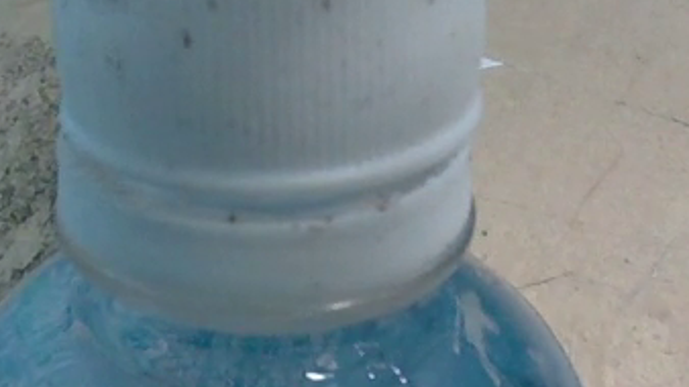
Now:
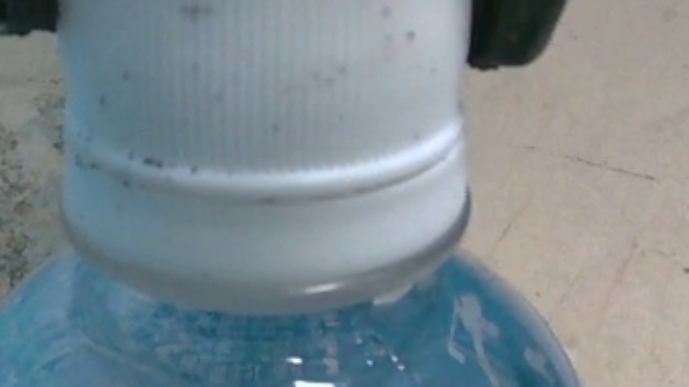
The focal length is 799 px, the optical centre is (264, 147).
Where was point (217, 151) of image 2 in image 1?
moved
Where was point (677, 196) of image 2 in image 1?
out of view
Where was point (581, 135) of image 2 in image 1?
[677, 93]
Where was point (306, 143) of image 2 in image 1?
moved
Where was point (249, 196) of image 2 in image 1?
moved
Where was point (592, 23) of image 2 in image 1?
out of view
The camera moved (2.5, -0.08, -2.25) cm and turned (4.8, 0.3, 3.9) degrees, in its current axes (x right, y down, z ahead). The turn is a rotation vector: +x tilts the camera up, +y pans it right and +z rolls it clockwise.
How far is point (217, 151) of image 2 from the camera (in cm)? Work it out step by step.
In image 1: it moved, so can't triangulate
Depth: about 4.8 cm
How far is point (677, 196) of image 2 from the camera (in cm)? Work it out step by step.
In image 1: out of view, so can't triangulate
Depth: about 29.6 cm
